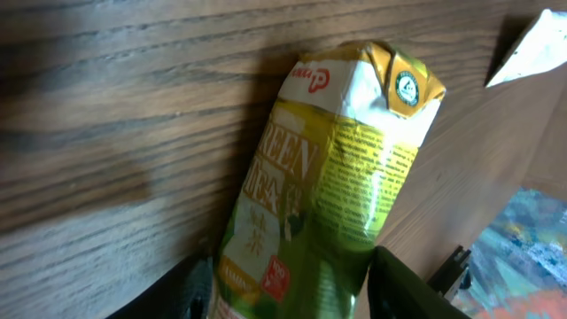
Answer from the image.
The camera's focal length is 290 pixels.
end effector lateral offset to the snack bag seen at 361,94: 23 millimeters to the right.
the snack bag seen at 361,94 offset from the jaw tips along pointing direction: 14 millimeters.
